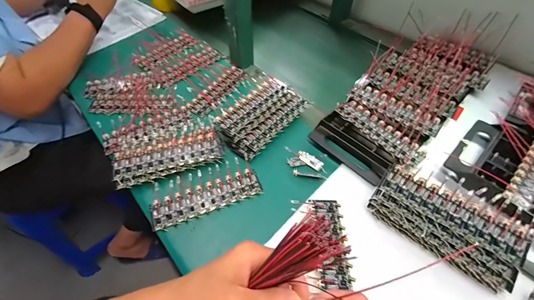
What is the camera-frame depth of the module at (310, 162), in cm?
40.9
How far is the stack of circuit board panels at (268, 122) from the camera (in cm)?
44.9
